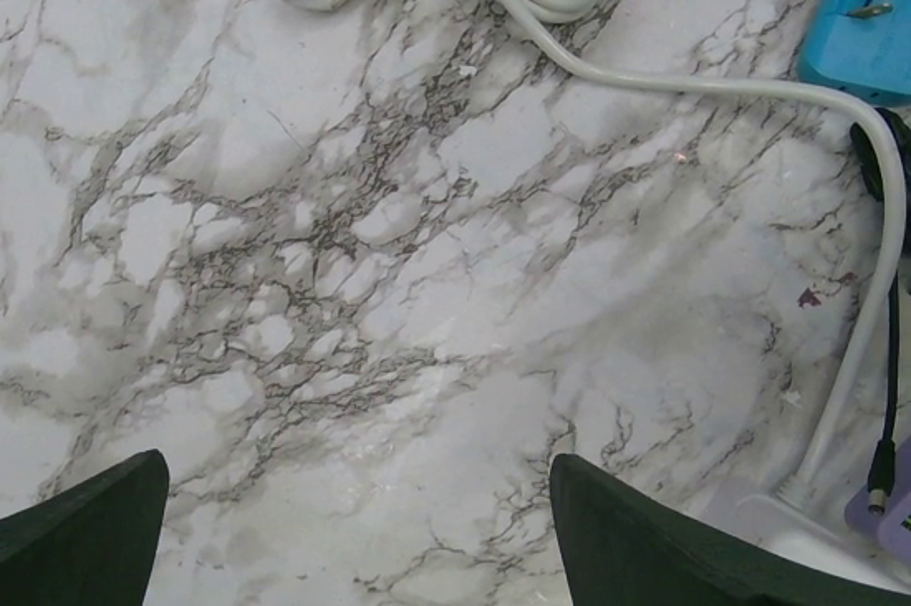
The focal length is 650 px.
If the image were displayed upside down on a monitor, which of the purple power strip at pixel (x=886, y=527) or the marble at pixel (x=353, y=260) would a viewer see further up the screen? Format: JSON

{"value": "the purple power strip"}

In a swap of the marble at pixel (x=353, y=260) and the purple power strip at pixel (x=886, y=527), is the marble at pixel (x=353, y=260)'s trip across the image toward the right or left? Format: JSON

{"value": "right"}

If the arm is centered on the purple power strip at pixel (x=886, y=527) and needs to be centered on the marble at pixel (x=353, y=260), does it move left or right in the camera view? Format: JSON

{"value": "left"}

